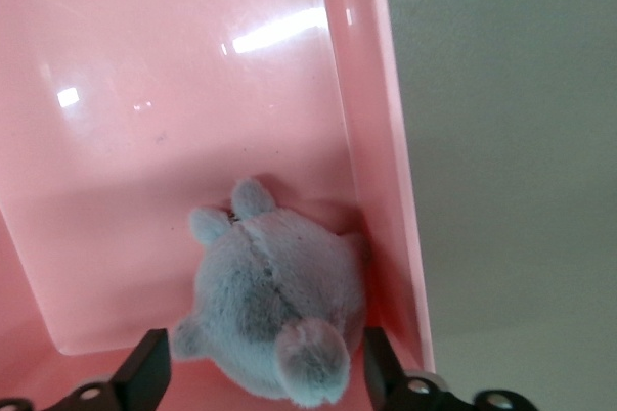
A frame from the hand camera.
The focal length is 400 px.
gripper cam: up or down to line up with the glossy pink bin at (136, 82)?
Up

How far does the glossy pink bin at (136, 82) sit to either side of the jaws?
Left: 0.075 m

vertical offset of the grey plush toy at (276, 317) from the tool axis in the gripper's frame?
Up: 0.008 m

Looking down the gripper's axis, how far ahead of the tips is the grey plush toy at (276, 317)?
0.006 m

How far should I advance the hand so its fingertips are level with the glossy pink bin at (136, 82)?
0.071 m

